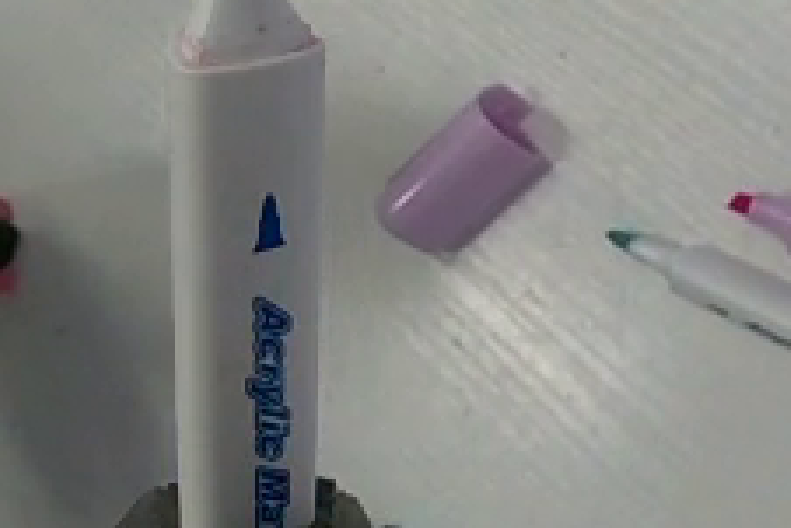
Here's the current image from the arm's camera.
I'd like the real length of the pink cap at (477, 166), please. (in centimetres) Roughly is fine. Say it as you would aloud. Four centimetres.
Before the grasp: does the pink cap at (477, 166) fit within a 5 centimetres grip aperture? Return a boolean. True
